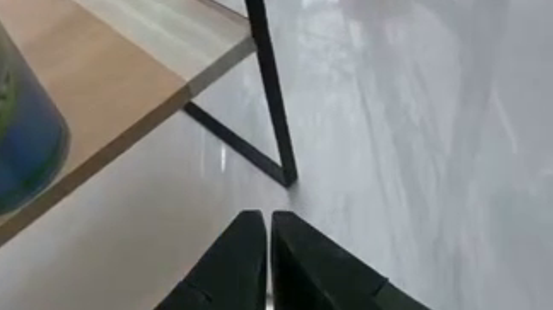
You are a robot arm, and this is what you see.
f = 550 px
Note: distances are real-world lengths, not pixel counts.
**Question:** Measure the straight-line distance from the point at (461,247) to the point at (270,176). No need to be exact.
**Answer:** 136 mm

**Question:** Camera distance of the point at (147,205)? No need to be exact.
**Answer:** 407 mm

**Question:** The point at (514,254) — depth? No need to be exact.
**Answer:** 351 mm

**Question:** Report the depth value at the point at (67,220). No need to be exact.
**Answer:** 408 mm

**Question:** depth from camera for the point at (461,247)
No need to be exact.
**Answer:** 358 mm

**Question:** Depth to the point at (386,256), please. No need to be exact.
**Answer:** 361 mm

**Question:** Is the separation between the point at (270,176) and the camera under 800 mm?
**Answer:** yes

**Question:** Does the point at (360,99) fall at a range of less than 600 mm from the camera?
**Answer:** yes

